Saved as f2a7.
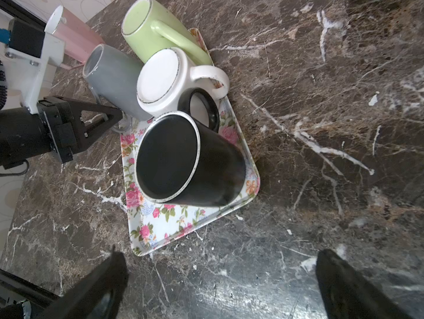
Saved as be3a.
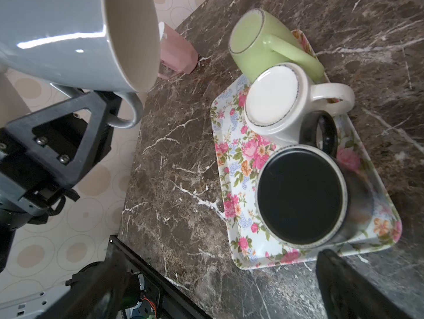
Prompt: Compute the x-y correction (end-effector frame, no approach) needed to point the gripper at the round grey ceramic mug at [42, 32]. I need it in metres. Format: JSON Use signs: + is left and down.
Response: {"left_m": 0.102, "down_m": -0.093}

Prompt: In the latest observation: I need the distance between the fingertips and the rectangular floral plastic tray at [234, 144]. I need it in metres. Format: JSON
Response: {"estimate_m": 0.276}

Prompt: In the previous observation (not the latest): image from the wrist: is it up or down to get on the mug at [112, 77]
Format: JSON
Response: {"estimate": "up"}

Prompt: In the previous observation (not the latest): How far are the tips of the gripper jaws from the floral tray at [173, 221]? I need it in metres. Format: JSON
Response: {"estimate_m": 0.196}

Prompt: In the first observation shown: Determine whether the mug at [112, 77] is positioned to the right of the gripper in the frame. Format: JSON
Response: {"estimate": false}

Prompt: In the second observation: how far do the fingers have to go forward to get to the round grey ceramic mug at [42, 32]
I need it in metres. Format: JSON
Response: {"estimate_m": 0.068}

